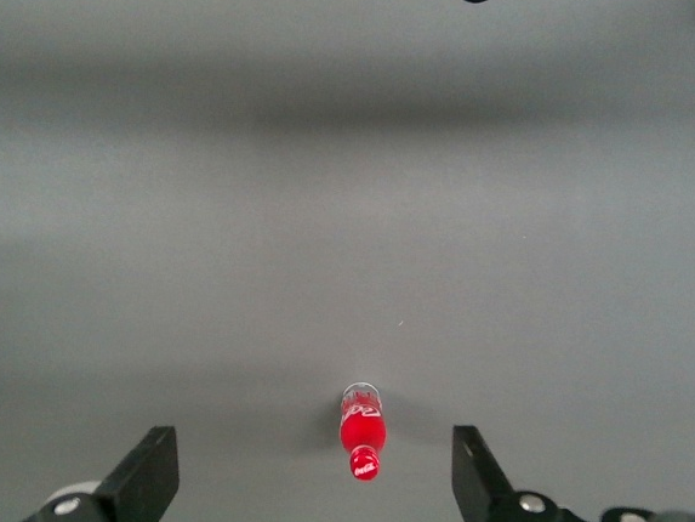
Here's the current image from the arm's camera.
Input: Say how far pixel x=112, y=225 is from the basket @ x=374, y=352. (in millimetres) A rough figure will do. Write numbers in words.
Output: no basket visible
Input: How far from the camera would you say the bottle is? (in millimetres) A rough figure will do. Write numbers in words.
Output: five hundred fifty-three millimetres
